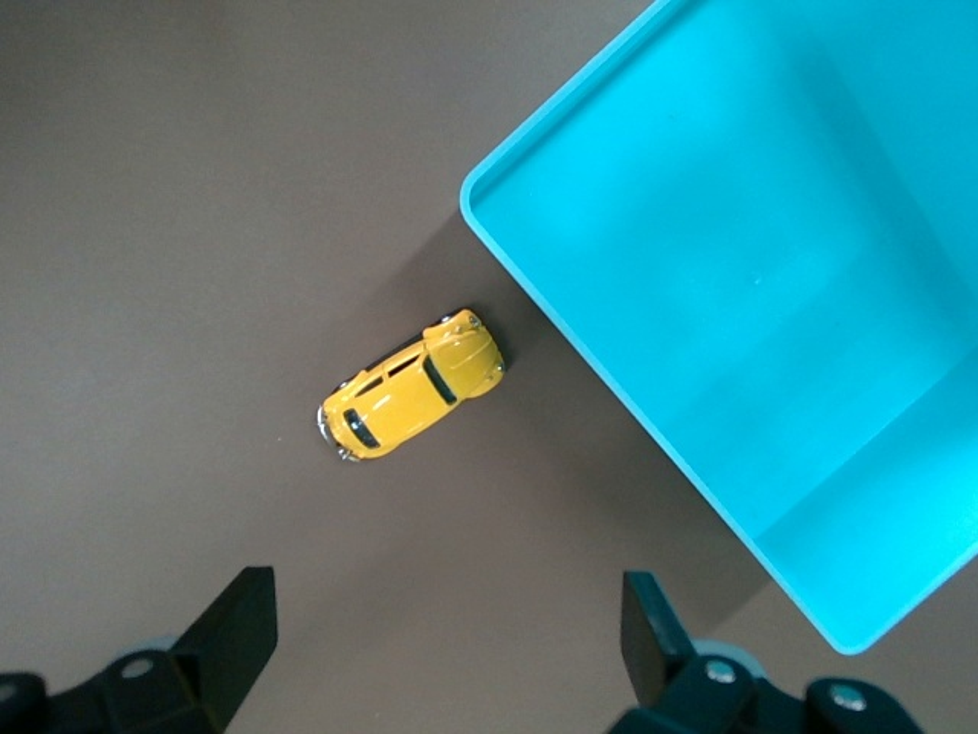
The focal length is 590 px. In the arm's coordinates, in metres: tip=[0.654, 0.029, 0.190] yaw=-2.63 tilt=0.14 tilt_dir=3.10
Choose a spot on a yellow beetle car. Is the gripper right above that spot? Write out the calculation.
Yellow beetle car: pixel (450, 366)
Spot straight below the gripper: (433, 424)
Error right in the image ≈ 0.010 m
Error up in the image ≈ 0.030 m
Image right, in the arm's axes = (cos(yaw), sin(yaw)) = (cos(-2.63), sin(-2.63)) = (-0.872, -0.490)
Image up, in the arm's axes = (-sin(yaw), cos(yaw)) = (0.490, -0.872)
Move = error right * image right + error up * image up = 0.010 * (-0.872, -0.490) + 0.030 * (0.490, -0.872) = (0.006, -0.031) m
Target = tip + move = (0.654, 0.029) + (0.006, -0.031) = (0.660, -0.002) m
Length of the move = sqrt(0.006^2 + (-0.031)^2) = 0.032 m
Lined up (within 0.02 m)? 0.032 >= 0.02, so no
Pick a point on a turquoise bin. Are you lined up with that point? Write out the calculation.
Turquoise bin: pixel (735, 210)
Spot straight below the gripper: (433, 424)
Error right in the image ≈ 0.184 m
Error up in the image ≈ 0.113 m
Image right, in the arm's axes = (cos(yaw), sin(yaw)) = (cos(-2.63), sin(-2.63)) = (-0.872, -0.490)
Image up, in the arm's axes = (-sin(yaw), cos(yaw)) = (0.490, -0.872)
Move = error right * image right + error up * image up = 0.184 * (-0.872, -0.490) + 0.113 * (0.490, -0.872) = (-0.105, -0.189) m
Target = tip + move = (0.654, 0.029) + (-0.105, -0.189) = (0.549, -0.160) m
Length of the move = sqrt((-0.105)^2 + (-0.189)^2) = 0.216 m
Lined up (within 0.02 m)? 0.216 >= 0.02, so no
